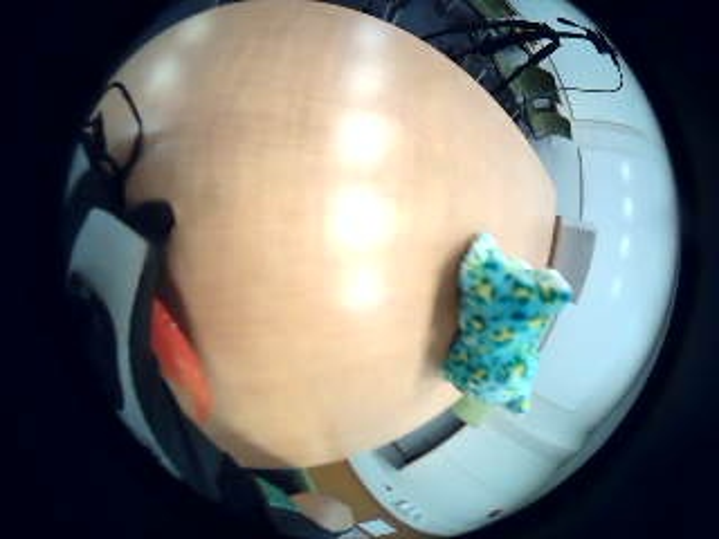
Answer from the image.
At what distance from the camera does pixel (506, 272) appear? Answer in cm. About 8.2 centimeters.
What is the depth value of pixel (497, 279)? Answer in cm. About 8.4 centimeters.
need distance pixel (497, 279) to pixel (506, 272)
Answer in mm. About 7 millimeters.
